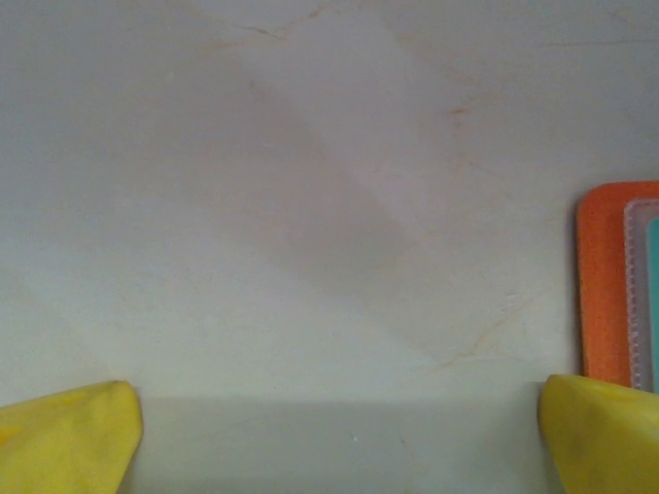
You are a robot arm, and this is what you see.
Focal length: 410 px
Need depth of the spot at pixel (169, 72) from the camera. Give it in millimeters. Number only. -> 98
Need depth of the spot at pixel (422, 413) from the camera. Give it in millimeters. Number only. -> 94
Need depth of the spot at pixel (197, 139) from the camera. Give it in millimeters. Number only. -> 97
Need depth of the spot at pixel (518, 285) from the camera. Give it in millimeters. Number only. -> 95
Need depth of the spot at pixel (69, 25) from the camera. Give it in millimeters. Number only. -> 98
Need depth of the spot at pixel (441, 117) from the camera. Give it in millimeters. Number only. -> 97
